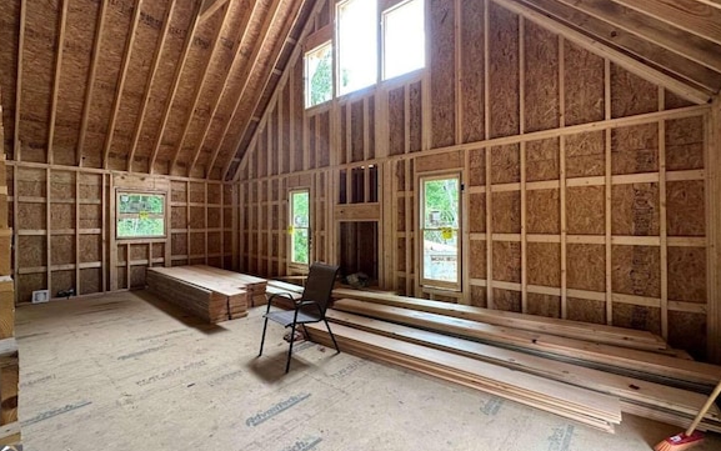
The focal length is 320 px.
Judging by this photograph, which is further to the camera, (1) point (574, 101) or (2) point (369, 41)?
(2) point (369, 41)

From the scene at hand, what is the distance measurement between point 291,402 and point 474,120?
3963 mm

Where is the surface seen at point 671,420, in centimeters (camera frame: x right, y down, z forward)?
(228, 143, 249)

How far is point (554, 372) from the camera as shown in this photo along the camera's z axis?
294cm

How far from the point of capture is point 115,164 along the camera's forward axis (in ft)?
22.1

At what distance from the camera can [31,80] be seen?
16.3 ft

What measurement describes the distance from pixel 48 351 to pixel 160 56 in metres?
4.66

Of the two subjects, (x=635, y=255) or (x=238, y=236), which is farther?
(x=238, y=236)

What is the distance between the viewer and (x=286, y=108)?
22.8 ft

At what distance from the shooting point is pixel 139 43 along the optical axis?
5.20 m

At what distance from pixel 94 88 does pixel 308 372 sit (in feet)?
19.8

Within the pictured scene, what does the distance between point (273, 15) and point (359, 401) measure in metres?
6.11

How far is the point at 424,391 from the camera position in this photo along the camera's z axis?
2928 mm

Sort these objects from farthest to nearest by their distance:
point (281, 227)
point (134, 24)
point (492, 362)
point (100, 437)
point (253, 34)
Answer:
point (281, 227) → point (253, 34) → point (134, 24) → point (492, 362) → point (100, 437)

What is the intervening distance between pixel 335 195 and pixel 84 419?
4.42 m

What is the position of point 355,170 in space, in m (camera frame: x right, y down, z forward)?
(-0.10, -1.01, 5.89)

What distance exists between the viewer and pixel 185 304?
537 cm

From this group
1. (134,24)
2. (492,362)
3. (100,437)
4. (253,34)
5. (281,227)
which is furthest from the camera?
(281,227)

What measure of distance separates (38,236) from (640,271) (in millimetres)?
9246

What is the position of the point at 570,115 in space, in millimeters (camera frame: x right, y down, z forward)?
(2385, -1258, 3765)

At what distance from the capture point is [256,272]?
767 centimetres

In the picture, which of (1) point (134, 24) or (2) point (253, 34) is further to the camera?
(2) point (253, 34)

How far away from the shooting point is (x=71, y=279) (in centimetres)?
619
